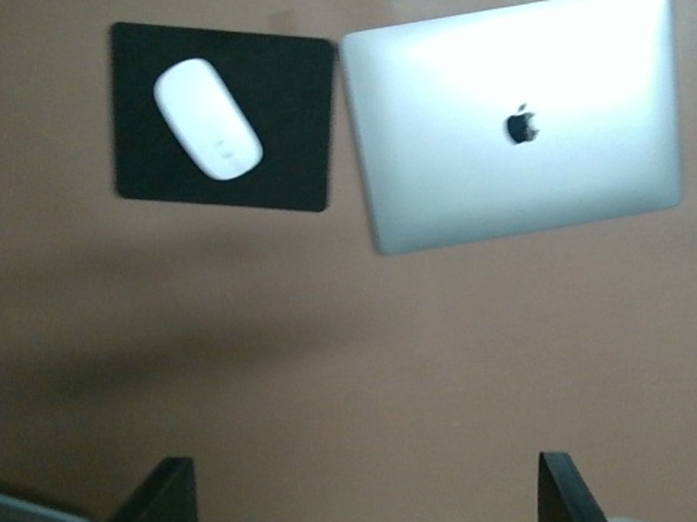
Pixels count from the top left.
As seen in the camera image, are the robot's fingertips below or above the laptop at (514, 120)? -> below
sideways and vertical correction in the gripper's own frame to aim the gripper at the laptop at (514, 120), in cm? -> right by 11.1 centimeters and up by 14.8 centimeters
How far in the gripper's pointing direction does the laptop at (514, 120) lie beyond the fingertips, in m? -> around 0.401 meters
